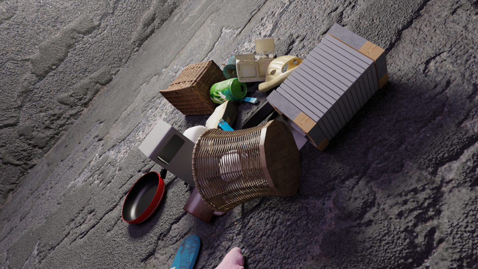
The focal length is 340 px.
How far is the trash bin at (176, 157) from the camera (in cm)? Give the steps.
Edge pixels: (139, 146), (192, 157)
True span: about 17.5 cm
Apparent span = sqrt((192 - 139)^2 + (157 - 146)^2) = 54 px
Depth = focal length * true span / apparent span = 340 * 17.5 / 54 = 110.2 cm
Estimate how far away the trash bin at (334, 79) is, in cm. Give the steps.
Edge pixels: (371, 42), (293, 126)
True span: about 28.4 cm
Apparent span = sqrt((371 - 293)^2 + (126 - 42)^2) = 115 px
Depth = focal length * true span / apparent span = 340 * 28.4 / 115 = 84.0 cm
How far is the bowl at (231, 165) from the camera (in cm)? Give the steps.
Edge pixels: (233, 149), (233, 179)
True span: about 9.4 cm
Apparent span = 179 - 149 = 30 px
Depth = focal length * true span / apparent span = 340 * 9.4 / 30 = 106.5 cm
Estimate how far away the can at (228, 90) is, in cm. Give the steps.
Edge pixels: (209, 94), (246, 86)
True span: about 14.2 cm
Apparent span = sqrt((246 - 209)^2 + (94 - 86)^2) = 38 px
Depth = focal length * true span / apparent span = 340 * 14.2 / 38 = 127.1 cm
